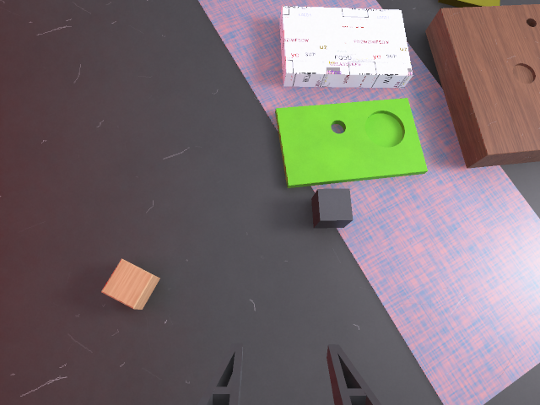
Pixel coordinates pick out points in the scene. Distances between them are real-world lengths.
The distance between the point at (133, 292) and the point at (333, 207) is 19.4 cm.
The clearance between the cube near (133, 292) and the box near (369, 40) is 24.6 cm.
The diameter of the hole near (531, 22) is 1.2 cm.
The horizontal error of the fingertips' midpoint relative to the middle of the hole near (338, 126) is 22.7 cm.
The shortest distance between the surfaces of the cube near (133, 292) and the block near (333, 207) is 15.7 cm.
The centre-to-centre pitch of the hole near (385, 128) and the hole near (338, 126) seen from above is 5.2 cm.
